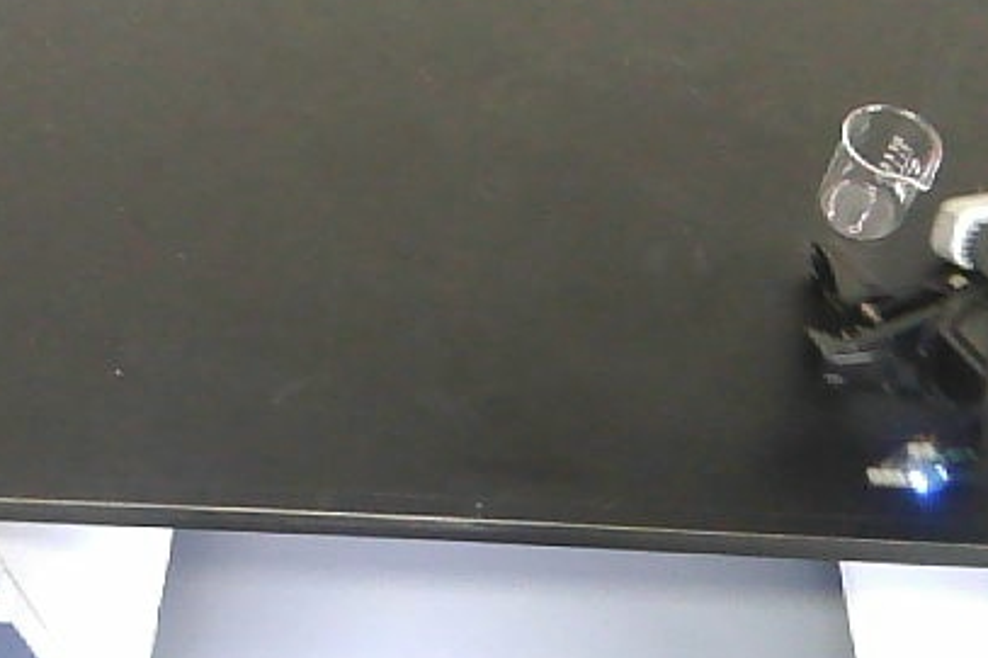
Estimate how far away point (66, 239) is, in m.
0.630
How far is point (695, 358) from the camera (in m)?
0.588
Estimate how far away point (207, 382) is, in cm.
57.6
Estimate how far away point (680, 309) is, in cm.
60.2
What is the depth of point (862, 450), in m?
0.557
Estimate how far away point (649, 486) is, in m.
0.545
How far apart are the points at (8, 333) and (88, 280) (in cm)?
4.6
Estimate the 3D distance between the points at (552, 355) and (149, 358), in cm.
19.8
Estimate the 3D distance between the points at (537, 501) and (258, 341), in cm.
15.6
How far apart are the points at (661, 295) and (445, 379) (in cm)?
12.0
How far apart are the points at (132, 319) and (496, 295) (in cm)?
18.4
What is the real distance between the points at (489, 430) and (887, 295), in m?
0.192
